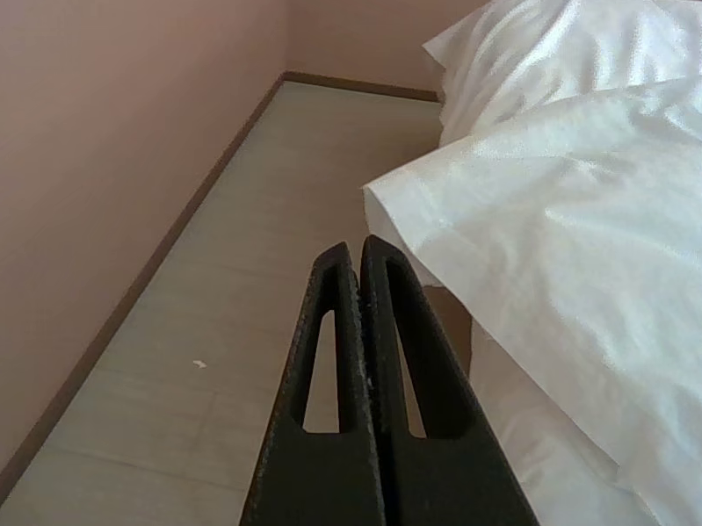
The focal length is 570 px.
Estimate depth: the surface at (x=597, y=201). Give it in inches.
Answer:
21.6 in
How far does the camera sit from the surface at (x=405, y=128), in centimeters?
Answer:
218.6 cm
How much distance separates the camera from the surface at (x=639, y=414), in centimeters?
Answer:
40.1 cm
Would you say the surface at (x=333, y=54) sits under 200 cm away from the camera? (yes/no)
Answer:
no
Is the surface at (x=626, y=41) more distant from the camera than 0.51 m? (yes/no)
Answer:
yes
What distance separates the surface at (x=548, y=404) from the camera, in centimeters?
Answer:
49.6 cm
